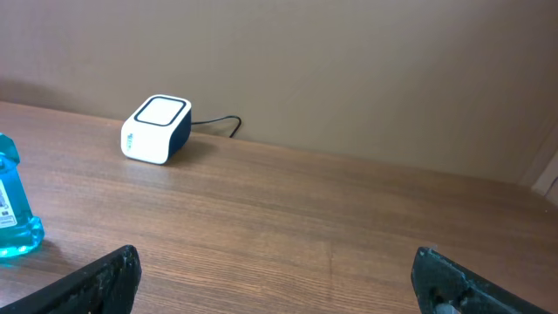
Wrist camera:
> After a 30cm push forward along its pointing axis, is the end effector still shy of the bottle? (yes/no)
No
